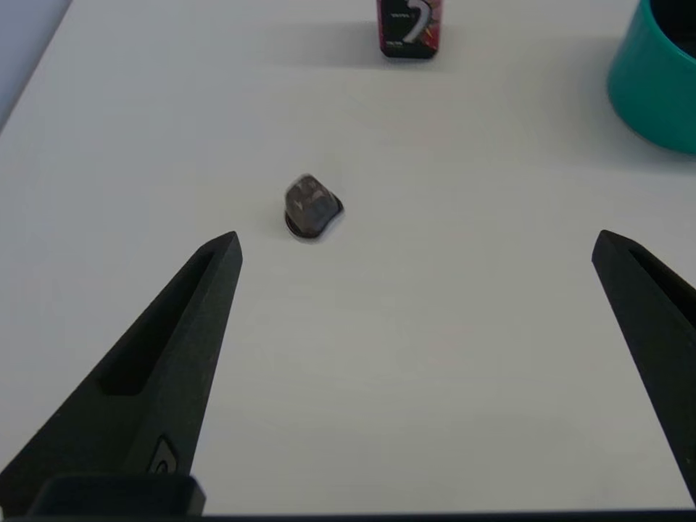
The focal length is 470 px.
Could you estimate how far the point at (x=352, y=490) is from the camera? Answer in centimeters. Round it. I'd say 22 centimeters.
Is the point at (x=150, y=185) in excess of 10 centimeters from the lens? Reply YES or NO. YES
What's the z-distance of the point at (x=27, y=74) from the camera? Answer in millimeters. Maybe 383 millimeters.
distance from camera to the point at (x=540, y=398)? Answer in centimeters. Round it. Approximately 23 centimeters.
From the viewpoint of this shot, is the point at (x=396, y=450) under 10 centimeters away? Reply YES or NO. NO
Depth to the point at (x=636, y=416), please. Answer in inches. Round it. Maybe 9 inches.
